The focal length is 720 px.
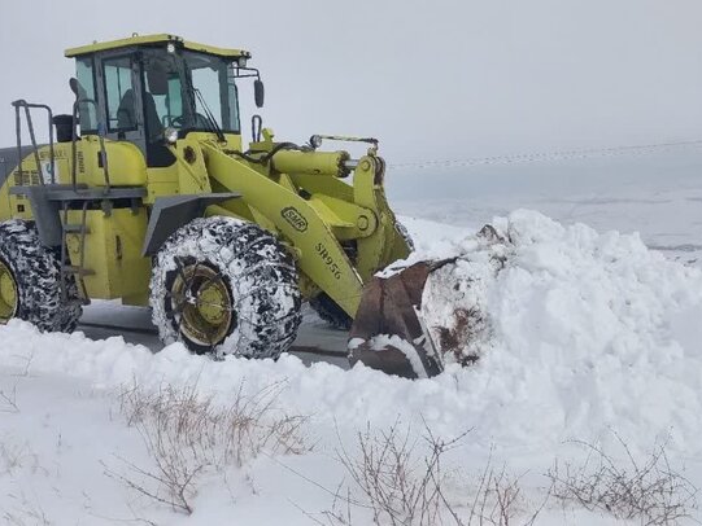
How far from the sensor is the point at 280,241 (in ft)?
20.9

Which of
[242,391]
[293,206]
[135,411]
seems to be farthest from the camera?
[293,206]

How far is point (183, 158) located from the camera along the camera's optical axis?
22.9ft

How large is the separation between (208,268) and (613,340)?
344 centimetres

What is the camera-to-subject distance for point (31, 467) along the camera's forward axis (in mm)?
3485

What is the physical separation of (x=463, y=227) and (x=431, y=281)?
16.9 metres

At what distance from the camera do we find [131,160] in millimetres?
7195

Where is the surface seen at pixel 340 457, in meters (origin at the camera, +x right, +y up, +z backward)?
(-0.05, -0.95, -3.49)

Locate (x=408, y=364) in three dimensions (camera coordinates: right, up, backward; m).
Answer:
(0.40, -0.71, -5.00)

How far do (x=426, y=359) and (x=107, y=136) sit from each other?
442 centimetres

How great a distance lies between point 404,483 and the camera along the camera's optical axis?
299 cm

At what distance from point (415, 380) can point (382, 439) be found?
839 mm

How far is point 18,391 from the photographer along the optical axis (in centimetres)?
490

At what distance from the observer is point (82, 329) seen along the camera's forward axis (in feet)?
28.4

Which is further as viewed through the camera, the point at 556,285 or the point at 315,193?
the point at 315,193

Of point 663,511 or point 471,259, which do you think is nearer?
point 663,511

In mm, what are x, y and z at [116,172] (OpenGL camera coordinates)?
(-2325, 895, -7257)

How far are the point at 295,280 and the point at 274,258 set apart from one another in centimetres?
25

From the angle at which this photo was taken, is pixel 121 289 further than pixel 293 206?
Yes

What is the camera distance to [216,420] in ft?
13.0

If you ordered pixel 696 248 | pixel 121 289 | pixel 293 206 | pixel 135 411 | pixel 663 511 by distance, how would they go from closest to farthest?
pixel 663 511
pixel 135 411
pixel 293 206
pixel 121 289
pixel 696 248

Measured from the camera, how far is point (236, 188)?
6.73m

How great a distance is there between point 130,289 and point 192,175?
1.44m
